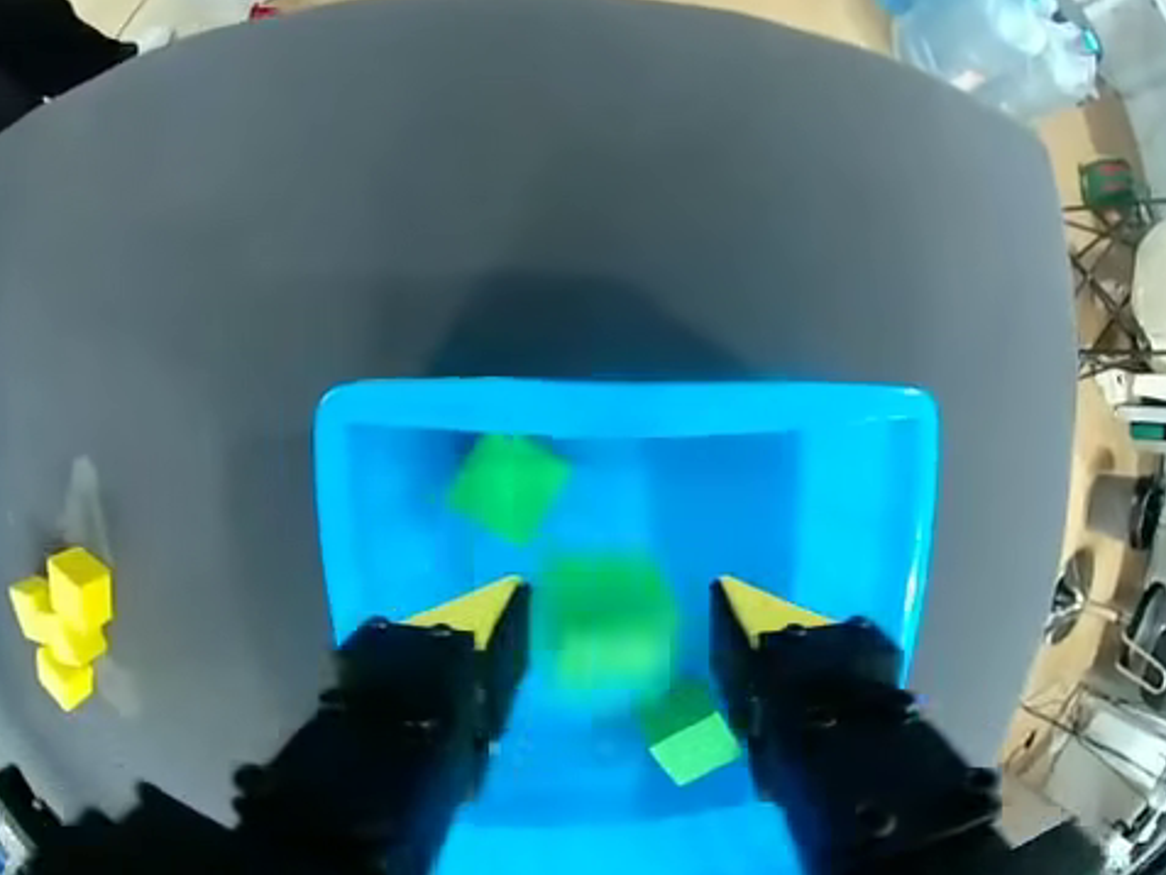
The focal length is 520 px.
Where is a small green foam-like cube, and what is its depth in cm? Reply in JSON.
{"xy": [509, 482], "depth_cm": 16.6}
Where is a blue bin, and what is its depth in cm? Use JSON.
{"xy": [785, 487], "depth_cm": 19.6}
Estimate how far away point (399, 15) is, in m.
0.164
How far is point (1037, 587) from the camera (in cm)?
24.5
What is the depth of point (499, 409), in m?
0.111
